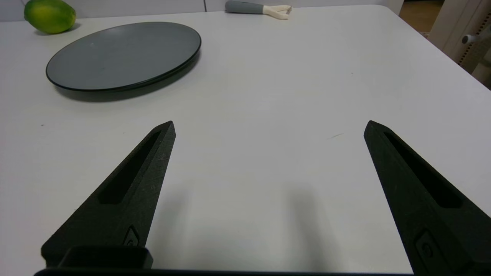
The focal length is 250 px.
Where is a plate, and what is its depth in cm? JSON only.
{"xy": [122, 55], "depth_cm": 39.5}
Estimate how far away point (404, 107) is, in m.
0.28
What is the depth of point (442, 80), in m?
0.32
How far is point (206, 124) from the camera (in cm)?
27.5
